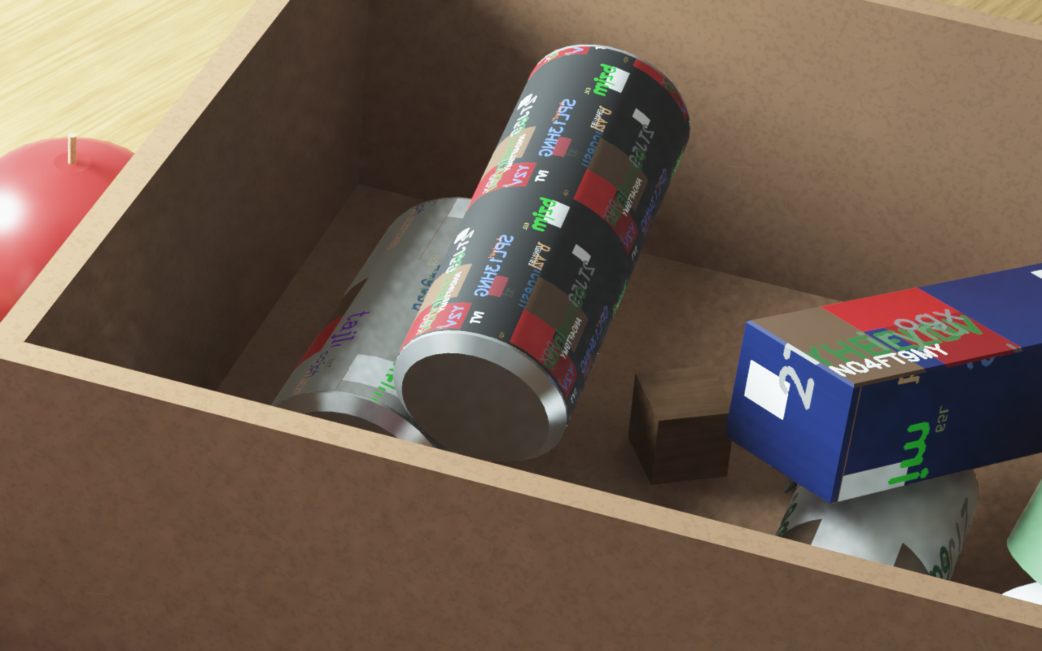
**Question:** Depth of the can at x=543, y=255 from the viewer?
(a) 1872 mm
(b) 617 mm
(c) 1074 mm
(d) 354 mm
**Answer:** c

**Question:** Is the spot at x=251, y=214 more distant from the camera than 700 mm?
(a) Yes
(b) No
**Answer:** a

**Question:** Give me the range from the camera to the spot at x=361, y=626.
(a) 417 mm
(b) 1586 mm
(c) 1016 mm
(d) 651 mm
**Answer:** c

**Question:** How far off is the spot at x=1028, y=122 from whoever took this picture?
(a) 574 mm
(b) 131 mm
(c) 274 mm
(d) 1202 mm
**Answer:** d

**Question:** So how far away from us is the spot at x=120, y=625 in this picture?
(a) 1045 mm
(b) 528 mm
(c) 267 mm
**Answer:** a

